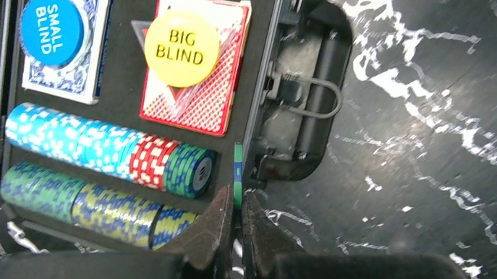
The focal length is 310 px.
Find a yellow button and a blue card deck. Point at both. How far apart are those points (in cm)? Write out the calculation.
Yellow button: at (181, 48), depth ≈ 20.1 cm
Blue card deck: at (79, 76), depth ≈ 23.8 cm
Offset across the image ≈ 8.5 cm
Depth offset = 23.8 − 20.1 = 3.7 cm
Distance = √(offset across the image² + depth offset²) = √(8.5² + 3.7²) = 9.3 cm
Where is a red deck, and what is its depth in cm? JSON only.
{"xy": [195, 98], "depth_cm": 22.0}
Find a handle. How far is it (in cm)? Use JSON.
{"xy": [315, 102], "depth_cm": 24.0}
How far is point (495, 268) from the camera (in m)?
0.253
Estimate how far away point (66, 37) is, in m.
0.219
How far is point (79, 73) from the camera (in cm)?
23.7
